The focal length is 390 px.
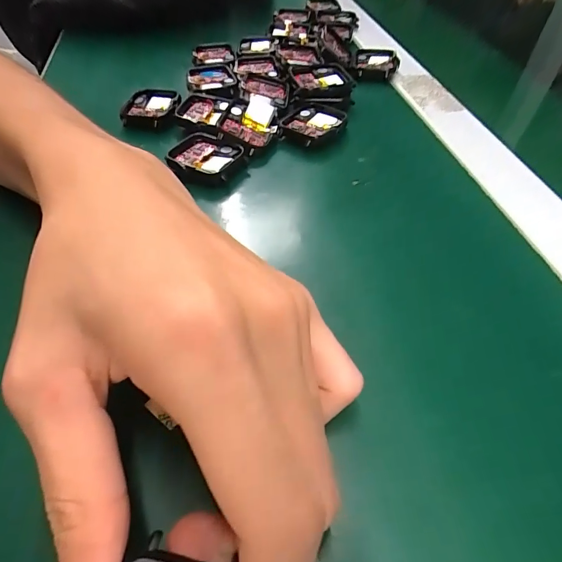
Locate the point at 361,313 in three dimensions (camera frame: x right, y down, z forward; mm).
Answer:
(86, 35, 413)

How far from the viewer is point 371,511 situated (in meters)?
0.444

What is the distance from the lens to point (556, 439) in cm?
41.9

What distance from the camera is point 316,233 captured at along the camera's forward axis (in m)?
0.341

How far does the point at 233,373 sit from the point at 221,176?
0.172 metres

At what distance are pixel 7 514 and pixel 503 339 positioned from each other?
0.436m

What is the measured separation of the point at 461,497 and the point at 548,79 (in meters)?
0.715

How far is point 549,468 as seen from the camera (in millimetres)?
419

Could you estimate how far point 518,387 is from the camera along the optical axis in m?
0.428

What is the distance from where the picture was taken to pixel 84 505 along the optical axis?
9.7cm

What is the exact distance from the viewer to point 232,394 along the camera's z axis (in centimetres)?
8.4

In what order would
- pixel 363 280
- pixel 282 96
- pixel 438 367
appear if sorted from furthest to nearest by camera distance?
pixel 438 367 > pixel 363 280 > pixel 282 96

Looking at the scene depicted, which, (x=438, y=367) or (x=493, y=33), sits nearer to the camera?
(x=438, y=367)

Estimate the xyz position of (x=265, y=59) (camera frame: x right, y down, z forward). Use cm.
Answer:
(-1.3, -19.4, 34.1)

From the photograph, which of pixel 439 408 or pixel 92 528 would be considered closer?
pixel 92 528

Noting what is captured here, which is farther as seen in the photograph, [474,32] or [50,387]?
[474,32]

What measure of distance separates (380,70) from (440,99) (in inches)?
2.15

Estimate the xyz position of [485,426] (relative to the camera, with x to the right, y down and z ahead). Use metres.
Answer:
(0.230, 0.164, 0.439)

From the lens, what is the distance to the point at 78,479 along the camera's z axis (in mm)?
99

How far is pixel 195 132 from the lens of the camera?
26.1 centimetres

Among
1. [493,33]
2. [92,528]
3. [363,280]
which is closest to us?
[92,528]

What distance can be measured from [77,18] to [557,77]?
765 millimetres

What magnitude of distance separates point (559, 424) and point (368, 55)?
1.386 ft
